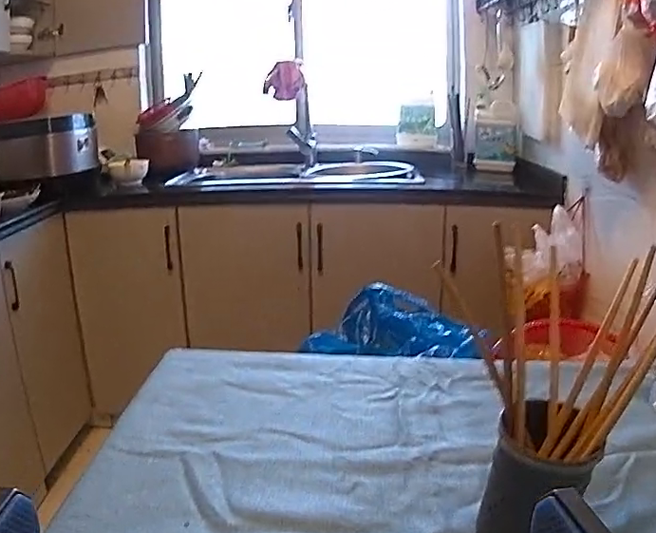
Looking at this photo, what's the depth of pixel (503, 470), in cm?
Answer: around 37.4cm
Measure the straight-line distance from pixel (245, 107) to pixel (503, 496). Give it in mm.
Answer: around 1952mm
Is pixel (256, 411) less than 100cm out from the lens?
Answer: yes
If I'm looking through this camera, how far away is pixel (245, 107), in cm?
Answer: around 212.3cm
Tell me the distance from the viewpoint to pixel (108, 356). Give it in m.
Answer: around 1.723m
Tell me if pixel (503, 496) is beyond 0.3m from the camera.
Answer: yes
